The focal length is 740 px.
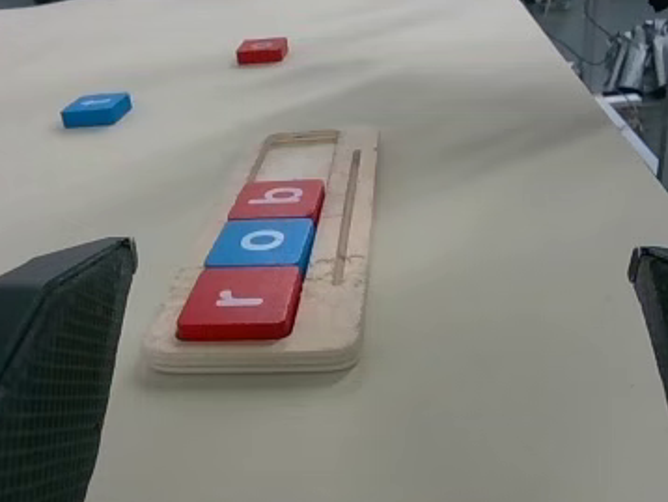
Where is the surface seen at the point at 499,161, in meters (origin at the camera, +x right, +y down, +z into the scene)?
(0.072, -0.040, 0.320)

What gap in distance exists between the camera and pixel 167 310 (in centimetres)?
22.1

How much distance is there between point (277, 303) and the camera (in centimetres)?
20.7

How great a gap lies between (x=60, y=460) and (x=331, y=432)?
0.117 metres

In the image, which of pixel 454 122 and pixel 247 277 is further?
pixel 454 122

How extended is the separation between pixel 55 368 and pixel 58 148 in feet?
1.149

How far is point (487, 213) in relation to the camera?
0.916ft

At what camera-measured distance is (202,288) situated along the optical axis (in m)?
0.220

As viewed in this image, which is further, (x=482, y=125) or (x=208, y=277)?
(x=482, y=125)

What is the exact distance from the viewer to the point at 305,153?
0.331 metres

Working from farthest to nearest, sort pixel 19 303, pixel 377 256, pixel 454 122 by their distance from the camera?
pixel 454 122, pixel 377 256, pixel 19 303

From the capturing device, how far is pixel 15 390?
0.067 m

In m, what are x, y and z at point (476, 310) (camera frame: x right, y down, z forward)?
(0.044, 0.018, 0.227)

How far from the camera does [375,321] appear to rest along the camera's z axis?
0.228 m

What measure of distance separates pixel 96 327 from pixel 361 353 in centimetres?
13.2

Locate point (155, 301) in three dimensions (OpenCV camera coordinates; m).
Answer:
(-0.061, 0.017, 0.254)

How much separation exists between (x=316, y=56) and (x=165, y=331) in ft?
1.067

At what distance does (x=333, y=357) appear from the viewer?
7.83 inches

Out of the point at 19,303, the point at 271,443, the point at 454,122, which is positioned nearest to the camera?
the point at 19,303

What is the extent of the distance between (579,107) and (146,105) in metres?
0.253

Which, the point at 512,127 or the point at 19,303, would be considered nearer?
the point at 19,303

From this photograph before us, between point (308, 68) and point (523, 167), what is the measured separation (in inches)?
8.14

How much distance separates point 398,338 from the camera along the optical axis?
0.219 m
